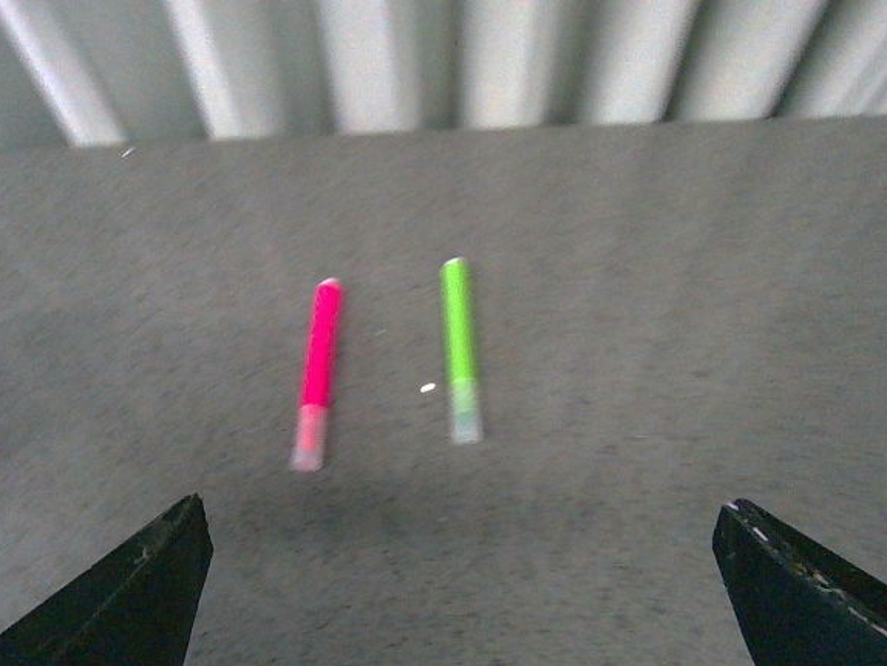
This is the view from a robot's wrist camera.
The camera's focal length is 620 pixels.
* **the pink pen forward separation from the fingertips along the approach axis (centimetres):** 23.6
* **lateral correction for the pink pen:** left
